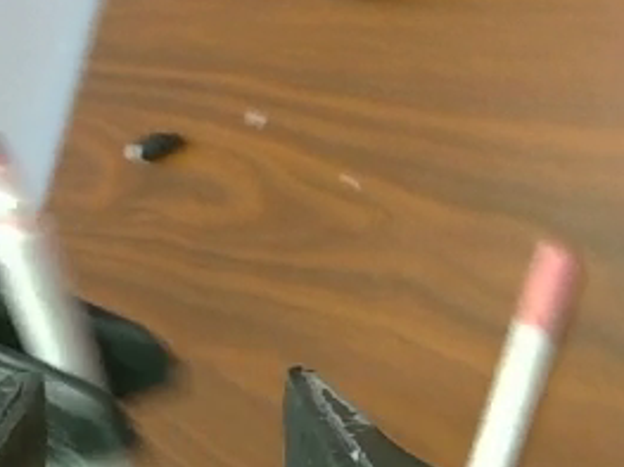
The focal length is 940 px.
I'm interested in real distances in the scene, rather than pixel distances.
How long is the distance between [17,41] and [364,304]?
0.384 meters

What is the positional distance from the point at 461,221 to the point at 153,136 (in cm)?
23.5

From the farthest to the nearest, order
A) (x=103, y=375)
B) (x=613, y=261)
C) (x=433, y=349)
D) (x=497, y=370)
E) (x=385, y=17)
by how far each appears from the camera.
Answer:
(x=385, y=17) → (x=433, y=349) → (x=497, y=370) → (x=613, y=261) → (x=103, y=375)

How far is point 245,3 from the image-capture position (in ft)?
1.793

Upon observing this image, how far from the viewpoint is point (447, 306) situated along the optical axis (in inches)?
15.63

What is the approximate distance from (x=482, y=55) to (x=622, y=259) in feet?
0.370

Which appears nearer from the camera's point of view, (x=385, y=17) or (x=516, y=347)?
(x=516, y=347)

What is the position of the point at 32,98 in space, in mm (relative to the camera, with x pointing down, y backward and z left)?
(-103, -689, 211)

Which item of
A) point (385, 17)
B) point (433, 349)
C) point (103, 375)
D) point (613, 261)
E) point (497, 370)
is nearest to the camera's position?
point (103, 375)

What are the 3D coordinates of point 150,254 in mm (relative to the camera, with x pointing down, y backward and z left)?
(13, -565, 99)

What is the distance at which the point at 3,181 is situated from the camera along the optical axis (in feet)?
0.492

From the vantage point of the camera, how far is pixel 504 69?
40.4 centimetres

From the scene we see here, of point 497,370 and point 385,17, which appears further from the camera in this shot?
point 385,17

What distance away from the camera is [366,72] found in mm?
462

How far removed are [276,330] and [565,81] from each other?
0.179 m

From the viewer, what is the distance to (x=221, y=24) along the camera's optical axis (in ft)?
1.831

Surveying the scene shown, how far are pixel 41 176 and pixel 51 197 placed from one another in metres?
0.032

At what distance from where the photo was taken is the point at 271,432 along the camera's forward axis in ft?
1.495

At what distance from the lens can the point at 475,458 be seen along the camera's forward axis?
36.6cm

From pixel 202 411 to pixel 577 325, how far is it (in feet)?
0.717

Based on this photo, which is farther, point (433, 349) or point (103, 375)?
point (433, 349)

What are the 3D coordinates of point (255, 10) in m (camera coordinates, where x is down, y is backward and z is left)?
(-0.126, -0.539, 0.033)

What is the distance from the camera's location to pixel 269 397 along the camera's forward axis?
463mm
